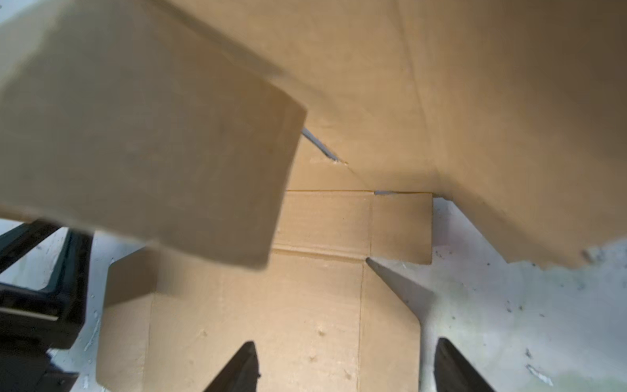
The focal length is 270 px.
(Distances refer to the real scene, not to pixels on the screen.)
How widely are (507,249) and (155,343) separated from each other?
276 millimetres

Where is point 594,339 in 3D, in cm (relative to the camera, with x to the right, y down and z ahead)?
(13.0, 6.2, 10.8)

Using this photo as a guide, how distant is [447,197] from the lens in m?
0.138

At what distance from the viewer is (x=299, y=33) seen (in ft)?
0.171

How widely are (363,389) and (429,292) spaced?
0.067 meters

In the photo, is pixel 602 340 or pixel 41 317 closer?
pixel 602 340

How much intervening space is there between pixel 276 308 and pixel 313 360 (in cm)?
4.1

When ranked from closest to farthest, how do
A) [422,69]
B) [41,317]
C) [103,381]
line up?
[422,69] < [41,317] < [103,381]

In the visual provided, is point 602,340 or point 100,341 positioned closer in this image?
point 602,340

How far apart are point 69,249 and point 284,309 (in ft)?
0.502

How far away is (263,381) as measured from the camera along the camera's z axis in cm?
18.8

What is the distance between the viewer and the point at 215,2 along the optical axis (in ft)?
0.164

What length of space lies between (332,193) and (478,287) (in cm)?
9.9

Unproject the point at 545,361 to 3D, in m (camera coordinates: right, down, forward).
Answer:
(0.112, 0.075, 0.115)

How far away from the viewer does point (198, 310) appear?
0.225m

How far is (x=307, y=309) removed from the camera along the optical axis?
7.03 inches

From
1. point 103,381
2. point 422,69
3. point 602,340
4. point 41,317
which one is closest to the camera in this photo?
point 422,69

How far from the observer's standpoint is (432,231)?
14.8 cm

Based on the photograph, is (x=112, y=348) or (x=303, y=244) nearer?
(x=303, y=244)

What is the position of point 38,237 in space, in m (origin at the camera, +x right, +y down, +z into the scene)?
(-0.157, 0.022, 0.174)

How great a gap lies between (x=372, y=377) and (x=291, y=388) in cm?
5.8

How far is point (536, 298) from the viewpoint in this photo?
12.0cm

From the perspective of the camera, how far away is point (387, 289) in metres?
0.156
